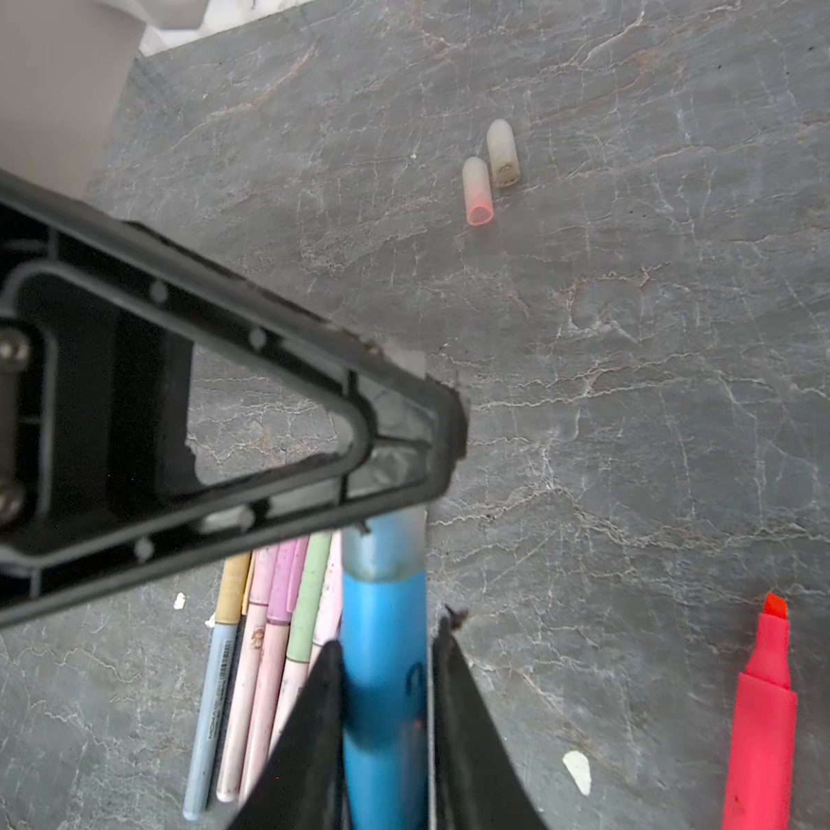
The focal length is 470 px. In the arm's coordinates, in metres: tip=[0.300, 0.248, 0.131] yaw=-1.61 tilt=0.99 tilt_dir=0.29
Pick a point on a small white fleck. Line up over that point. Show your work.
Small white fleck: pixel (577, 773)
Where the gripper would land: (514, 660)
Offset right in the image ≈ 0.018 m
Offset up in the image ≈ -0.034 m
Image right, in the arm's axes = (cos(yaw), sin(yaw)) = (cos(-1.61), sin(-1.61)) = (-0.039, -0.999)
Image up, in the arm's axes = (-sin(yaw), cos(yaw)) = (0.999, -0.039)
Move = offset right · image right + offset up · image up = 0.018 · (-0.039, -0.999) + (-0.034) · (0.999, -0.039) = (-0.035, -0.017) m
Target = tip + move = (0.300, 0.248) + (-0.035, -0.017) = (0.265, 0.231) m
Length of the move = √((-0.035)² + (-0.017)²) = 0.039 m
Already lined up (within 0.02 m)? 0.039 ≥ 0.02, so no
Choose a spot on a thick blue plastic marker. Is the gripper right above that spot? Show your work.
Thick blue plastic marker: pixel (385, 605)
Where the gripper would land: (514, 660)
Offset right in the image ≈ 0.010 m, ignoring height (the point only appears left of the landing spot because of the viewpoint)
Offset up in the image ≈ 0.010 m
Image right, in the arm's axes = (cos(yaw), sin(yaw)) = (cos(-1.61), sin(-1.61)) = (-0.039, -0.999)
Image up, in the arm's axes = (-sin(yaw), cos(yaw)) = (0.999, -0.039)
Move = offset right · image right + offset up · image up = 0.010 · (-0.039, -0.999) + 0.010 · (0.999, -0.039) = (0.010, -0.010) m
Target = tip + move = (0.300, 0.248) + (0.010, -0.010) = (0.310, 0.238) m
Length of the move = √(0.010² + (-0.010)²) = 0.014 m
Lined up (within 0.02 m)? 0.014 < 0.02, so yes
